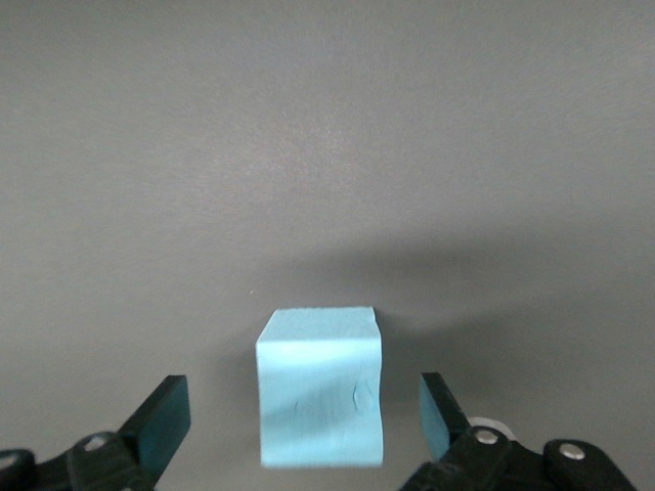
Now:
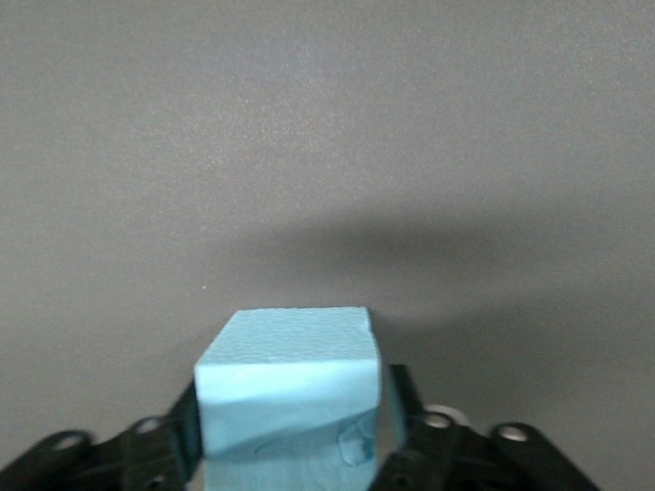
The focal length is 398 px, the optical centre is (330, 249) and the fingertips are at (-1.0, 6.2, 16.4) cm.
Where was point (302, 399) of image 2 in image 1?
[329, 366]
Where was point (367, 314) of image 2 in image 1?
[374, 312]
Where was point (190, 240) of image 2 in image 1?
[241, 257]
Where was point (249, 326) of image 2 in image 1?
[287, 320]
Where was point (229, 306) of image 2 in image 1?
[270, 306]
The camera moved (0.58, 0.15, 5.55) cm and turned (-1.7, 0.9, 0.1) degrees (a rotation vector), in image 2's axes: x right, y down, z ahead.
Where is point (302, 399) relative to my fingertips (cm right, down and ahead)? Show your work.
Same point in image 1: (329, 366)
Lens distortion: small
Without the rotation = (329, 366) rotated by (1.7, -0.9, -0.1) degrees = (323, 353)
Shift in y = 353 - 399 = -46 px
Pixels from centre = 353 - 249 = 104 px
Depth = (focal length × move down - pixels from centre × move ahead) / shift = (398 × 0.15 - 104 × 5.55) / (-46) = (59.7 - 577.2) / (-46) = -517.5 / (-46) = 11.2 cm
Right of the camera = (x - centre x) × depth / focal length = (302 - 330) × 11.2 / 398 = -0.8 cm
Down from the camera = (y - centre y) × depth / focal length = (399 - 249) × 11.2 / 398 = 4.2 cm
Offset = (right, down, depth) - fingertips = (-0.8, 4.2, 11.2) - (-1.0, 6.2, 16.4) = (0.2, -2.0, -5.2) cm
Between the fingers? no
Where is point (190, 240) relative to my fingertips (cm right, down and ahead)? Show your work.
Same point in image 1: (241, 257)
Lens distortion: small
Without the rotation = (241, 257) rotated by (1.7, -0.9, -0.1) degrees = (234, 245)
Shift in x = 234 - 190 = 44 px
Pixels from centre = 234 - 330 = -96 px
Depth = (focal length × move right - pixels from centre × move ahead) / shift = (398 × 0.58 - (-96) × 5.55) / 44 = (230.84 - (-532.8)) / 44 = 763.64 / 44 = 17.4 cm
Right of the camera = (x - centre x) × depth / focal length = (190 - 330) × 17.4 / 398 = -6.1 cm
Down from the camera = (y - centre y) × depth / focal length = (240 - 249) × 17.4 / 398 = -0.4 cm
Offset = (right, down, depth) - fingertips = (-6.1, -0.4, 17.4) - (-1.0, 6.2, 16.4) = (-5.1, -6.6, 1.0) cm
Between the fingers? no
